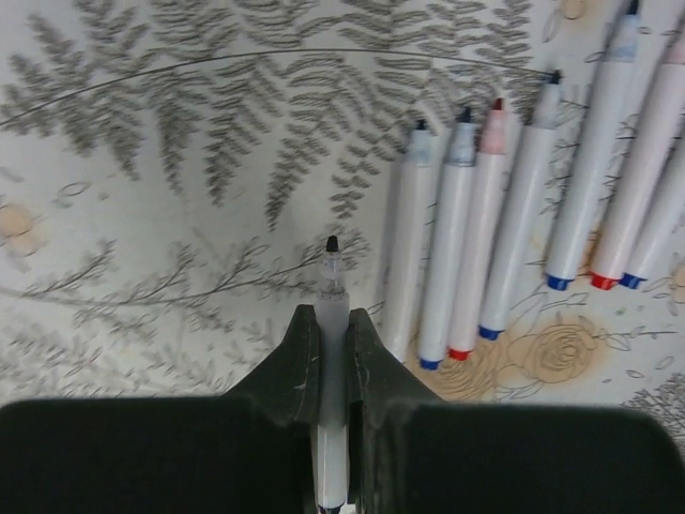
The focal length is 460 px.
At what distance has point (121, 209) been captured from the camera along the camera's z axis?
0.141 metres

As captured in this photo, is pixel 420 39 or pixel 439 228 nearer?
pixel 420 39

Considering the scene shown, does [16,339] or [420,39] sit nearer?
[420,39]

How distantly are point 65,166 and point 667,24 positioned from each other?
0.181 metres

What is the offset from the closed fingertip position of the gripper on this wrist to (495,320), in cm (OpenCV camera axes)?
(5.4, 0.2, 0.9)

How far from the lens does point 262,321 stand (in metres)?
0.159

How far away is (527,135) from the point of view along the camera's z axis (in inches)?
5.57

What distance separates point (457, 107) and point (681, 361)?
0.453 feet

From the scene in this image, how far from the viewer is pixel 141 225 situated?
143mm

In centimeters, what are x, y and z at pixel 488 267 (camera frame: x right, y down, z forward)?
(5.0, 0.3, 15.9)

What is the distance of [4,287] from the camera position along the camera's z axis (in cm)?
14.6

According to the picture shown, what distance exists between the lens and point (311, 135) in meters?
0.138

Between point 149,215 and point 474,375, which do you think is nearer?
point 149,215

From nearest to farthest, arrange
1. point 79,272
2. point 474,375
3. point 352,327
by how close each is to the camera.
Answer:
point 352,327, point 79,272, point 474,375

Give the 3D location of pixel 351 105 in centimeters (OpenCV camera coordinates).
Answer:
(0.3, -4.4, 13.6)

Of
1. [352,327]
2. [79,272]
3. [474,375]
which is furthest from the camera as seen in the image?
[474,375]

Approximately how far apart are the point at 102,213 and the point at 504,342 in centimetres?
14.4

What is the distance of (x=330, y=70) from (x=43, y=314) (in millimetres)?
121

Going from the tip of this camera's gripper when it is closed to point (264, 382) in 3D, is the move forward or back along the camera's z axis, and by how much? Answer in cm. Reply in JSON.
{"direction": "back", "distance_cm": 6.2}

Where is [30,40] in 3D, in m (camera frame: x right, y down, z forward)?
(-0.084, -0.058, 0.123)

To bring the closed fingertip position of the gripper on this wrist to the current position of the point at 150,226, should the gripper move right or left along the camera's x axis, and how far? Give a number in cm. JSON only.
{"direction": "left", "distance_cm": 5.8}

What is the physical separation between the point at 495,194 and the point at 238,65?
0.281 ft

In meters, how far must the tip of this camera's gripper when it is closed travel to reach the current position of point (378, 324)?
0.021

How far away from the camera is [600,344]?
0.175 m

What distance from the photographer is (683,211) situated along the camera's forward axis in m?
0.159

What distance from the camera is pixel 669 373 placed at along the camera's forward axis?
183 millimetres

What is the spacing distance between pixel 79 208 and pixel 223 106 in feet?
0.178
